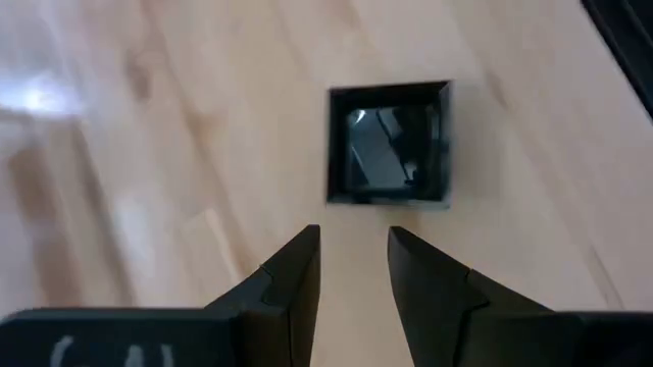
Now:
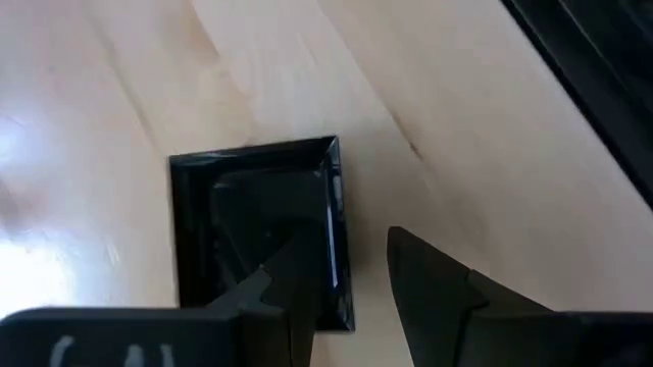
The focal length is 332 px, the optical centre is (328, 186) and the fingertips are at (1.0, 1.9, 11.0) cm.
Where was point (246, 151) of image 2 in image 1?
[382, 88]
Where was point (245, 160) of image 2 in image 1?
[380, 94]
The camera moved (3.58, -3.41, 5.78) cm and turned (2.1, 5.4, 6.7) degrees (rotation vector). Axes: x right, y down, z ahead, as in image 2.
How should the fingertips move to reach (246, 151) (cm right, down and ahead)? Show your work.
In image 1: (382, 88)
Lens distortion: small
Without the rotation = (382, 88) rotated by (-2.1, -5.4, -6.7) degrees = (339, 98)
Disparity in x = 339 - 246 = 93 px
Pixels from centre = 339 - 328 = 11 px
Depth = (focal length × move right - pixels from centre × move ahead) / disparity = (332 × 3.58 - 11 × 5.78) / 93 = (1188.56 - 63.58) / 93 = 1124.98 / 93 = 12.1 cm
Right of the camera = (x - centre x) × depth / focal length = (246 - 328) × 12.1 / 332 = -3.0 cm
Down from the camera = (y - centre y) × depth / focal length = (151 - 186) × 12.1 / 332 = -1.3 cm
From the fingertips = (right, down, depth) - fingertips = (-3.0, -1.3, 12.1) - (1.0, 1.9, 11.0) = (-4.0, -3.2, 1.1) cm
Between the fingers? no
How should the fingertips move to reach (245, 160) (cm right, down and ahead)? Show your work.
In image 1: (380, 94)
Lens distortion: small
Without the rotation = (380, 94) rotated by (-2.1, -5.4, -6.7) degrees = (338, 104)
Disparity in x = 338 - 245 = 93 px
Pixels from centre = 338 - 328 = 10 px
Depth = (focal length × move right - pixels from centre × move ahead) / disparity = (332 × 3.58 - 10 × 5.78) / 93 = (1188.56 - 57.8) / 93 = 1130.76 / 93 = 12.2 cm
Right of the camera = (x - centre x) × depth / focal length = (245 - 328) × 12.2 / 332 = -3.0 cm
Down from the camera = (y - centre y) × depth / focal length = (160 - 186) × 12.2 / 332 = -1.0 cm
From the fingertips = (right, down, depth) - fingertips = (-3.0, -1.0, 12.2) - (1.0, 1.9, 11.0) = (-4.0, -2.9, 1.2) cm
Between the fingers? no
